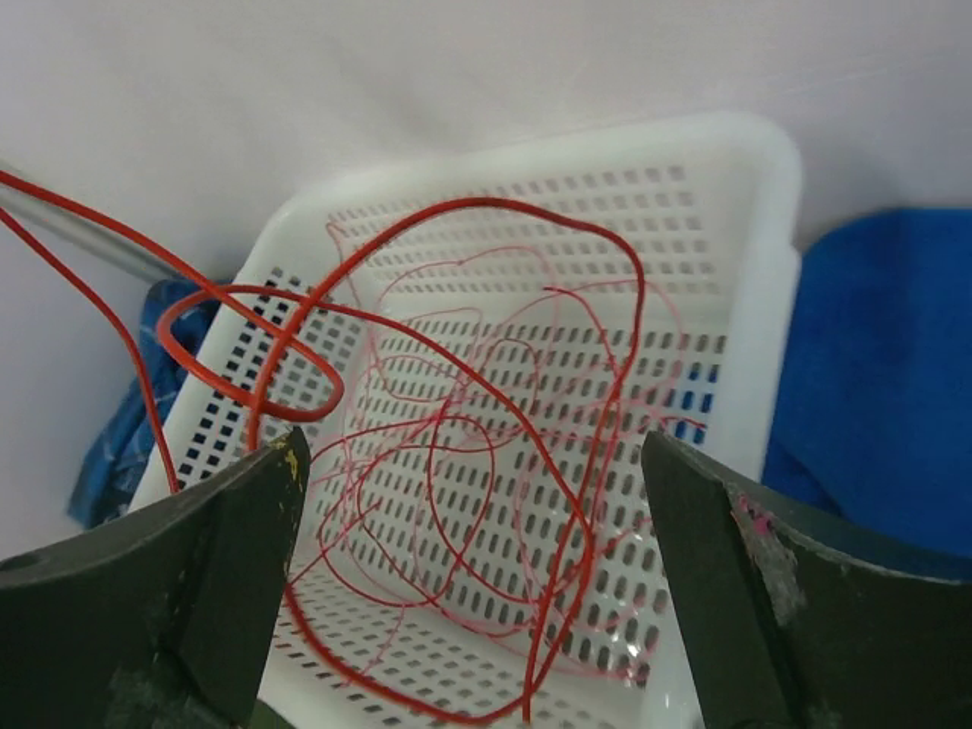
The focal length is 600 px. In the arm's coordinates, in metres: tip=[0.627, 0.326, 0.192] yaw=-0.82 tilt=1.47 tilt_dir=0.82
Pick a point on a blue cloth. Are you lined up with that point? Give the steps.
Blue cloth: at (872, 439)
Going straight down, the gripper lands at: (677, 579)
Gap right in the image: about 0.089 m
Gap up in the image: about 0.033 m
Image right, in the arm's axes = (cos(yaw), sin(yaw)) = (cos(-0.82), sin(-0.82)) = (0.682, -0.731)
Image up, in the arm's axes = (-sin(yaw), cos(yaw)) = (0.731, 0.682)
Move = gap right * image right + gap up * image up = 0.089 * (0.682, -0.731) + 0.033 * (0.731, 0.682) = (0.085, -0.043) m
Target = tip + move = (0.627, 0.326) + (0.085, -0.043) = (0.712, 0.283) m
Length of the move = sqrt(0.085^2 + (-0.043)^2) = 0.095 m
Lined up (within 0.02 m)? 0.095 >= 0.02, so no
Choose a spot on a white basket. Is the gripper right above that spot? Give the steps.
White basket: at (700, 190)
Going straight down, the gripper lands at: (677, 579)
Gap right in the image: about 0.062 m
Gap up in the image: about 0.132 m
Image right, in the arm's axes = (cos(yaw), sin(yaw)) = (cos(-0.82), sin(-0.82)) = (0.682, -0.731)
Image up, in the arm's axes = (-sin(yaw), cos(yaw)) = (0.731, 0.682)
Move = gap right * image right + gap up * image up = 0.062 * (0.682, -0.731) + 0.132 * (0.731, 0.682) = (0.139, 0.045) m
Target = tip + move = (0.627, 0.326) + (0.139, 0.045) = (0.766, 0.371) m
Length of the move = sqrt(0.139^2 + 0.045^2) = 0.146 m
Lined up (within 0.02 m)? 0.146 >= 0.02, so no
